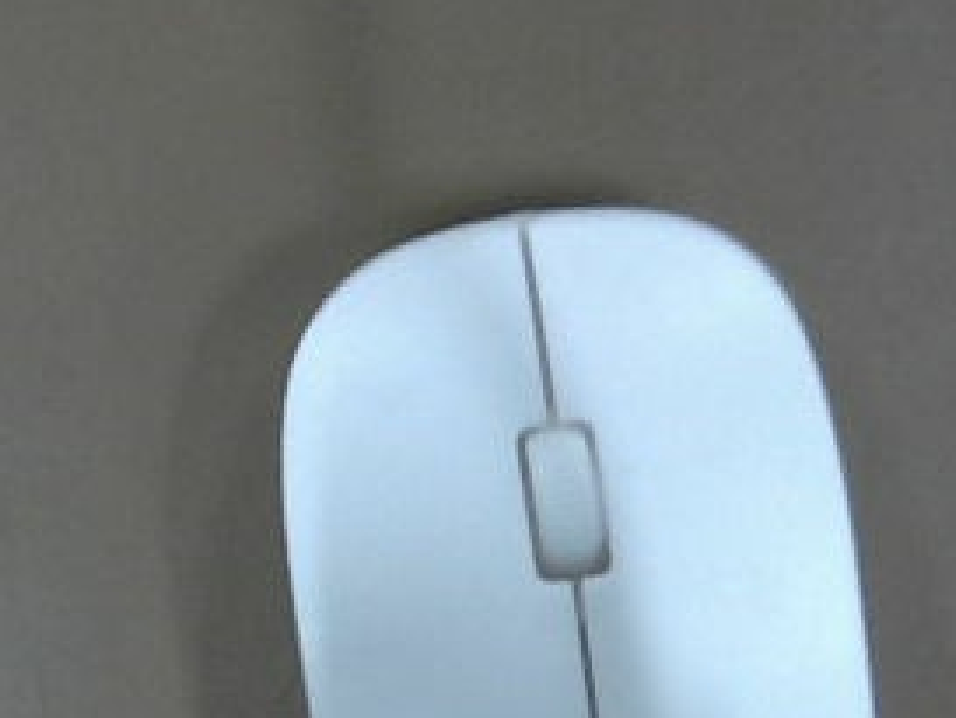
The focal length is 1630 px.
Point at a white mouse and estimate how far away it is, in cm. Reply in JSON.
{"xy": [576, 586], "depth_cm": 16.4}
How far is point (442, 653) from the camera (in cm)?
16.5
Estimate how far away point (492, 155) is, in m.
0.173
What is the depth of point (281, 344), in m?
0.180
